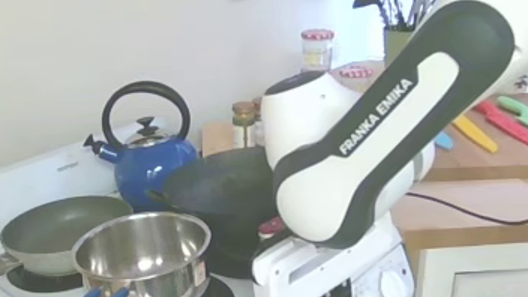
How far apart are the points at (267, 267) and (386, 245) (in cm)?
18.0
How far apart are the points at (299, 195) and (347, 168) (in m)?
0.052
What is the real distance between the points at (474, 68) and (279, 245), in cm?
31.8
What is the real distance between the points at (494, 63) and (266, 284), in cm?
34.6
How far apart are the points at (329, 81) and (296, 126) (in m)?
0.057
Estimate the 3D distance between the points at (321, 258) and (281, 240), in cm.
6.0
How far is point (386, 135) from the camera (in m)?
0.449
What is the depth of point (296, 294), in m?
0.666
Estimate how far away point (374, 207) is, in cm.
49.9
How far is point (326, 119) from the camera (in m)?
0.596
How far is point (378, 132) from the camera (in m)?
0.452
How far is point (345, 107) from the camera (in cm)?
58.0
